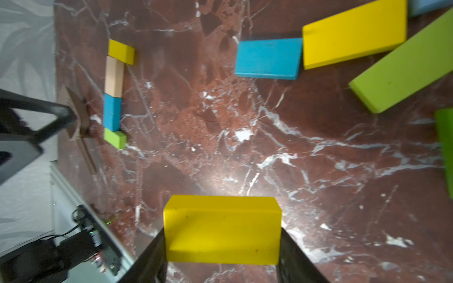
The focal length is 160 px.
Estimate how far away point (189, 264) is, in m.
0.262
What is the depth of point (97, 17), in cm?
29.8
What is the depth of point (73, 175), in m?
0.450
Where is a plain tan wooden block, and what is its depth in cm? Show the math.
Location: (114, 65)
Opposite edges: (105, 76), (123, 77)
Span in pixels = √((123 − 105)² + (77 − 76)²) = 18 px
Actual span ≈ 3.3 cm
Distance = focal length × actual span ÷ span in pixels = 160 × 3.3 ÷ 18 = 29.3 cm
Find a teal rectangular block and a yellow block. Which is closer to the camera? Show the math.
Teal rectangular block: pixel (266, 59), depth ≈ 15.0 cm
Yellow block: pixel (217, 229), depth ≈ 8.1 cm
Comparison: 8.1 < 15.0
Answer: yellow block
